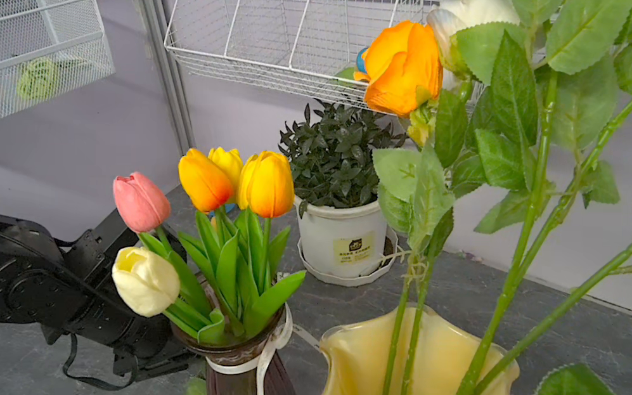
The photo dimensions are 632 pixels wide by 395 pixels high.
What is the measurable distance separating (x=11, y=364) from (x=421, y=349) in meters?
0.577

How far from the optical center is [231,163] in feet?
1.160

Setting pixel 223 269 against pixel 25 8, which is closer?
pixel 223 269

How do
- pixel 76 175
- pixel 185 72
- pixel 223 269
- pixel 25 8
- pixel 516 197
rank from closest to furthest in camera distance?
1. pixel 516 197
2. pixel 223 269
3. pixel 25 8
4. pixel 76 175
5. pixel 185 72

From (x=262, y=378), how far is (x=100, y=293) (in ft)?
0.503

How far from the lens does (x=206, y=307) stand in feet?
1.099

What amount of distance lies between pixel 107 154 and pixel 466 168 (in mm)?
738

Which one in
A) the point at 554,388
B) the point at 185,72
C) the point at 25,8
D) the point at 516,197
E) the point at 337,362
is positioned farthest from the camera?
the point at 185,72

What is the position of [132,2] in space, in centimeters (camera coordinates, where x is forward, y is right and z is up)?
(80.4, -34.1, 33.4)

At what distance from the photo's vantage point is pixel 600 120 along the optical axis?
25.3cm

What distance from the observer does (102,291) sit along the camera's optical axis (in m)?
0.351

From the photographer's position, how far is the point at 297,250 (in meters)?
0.734

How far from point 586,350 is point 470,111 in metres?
0.446

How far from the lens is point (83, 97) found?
0.762 metres

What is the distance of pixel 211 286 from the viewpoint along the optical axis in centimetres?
35.8

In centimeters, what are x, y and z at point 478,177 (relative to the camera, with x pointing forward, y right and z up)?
(28.0, 10.4, 1.1)

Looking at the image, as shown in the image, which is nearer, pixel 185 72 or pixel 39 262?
pixel 39 262

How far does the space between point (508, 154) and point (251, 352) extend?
233 millimetres

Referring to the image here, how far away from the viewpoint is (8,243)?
30.0cm

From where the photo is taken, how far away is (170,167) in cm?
95.2

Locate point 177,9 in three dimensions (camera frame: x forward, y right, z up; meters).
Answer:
(0.811, -0.258, 0.324)

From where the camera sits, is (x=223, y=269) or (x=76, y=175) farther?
(x=76, y=175)

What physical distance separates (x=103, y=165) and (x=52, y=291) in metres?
0.555
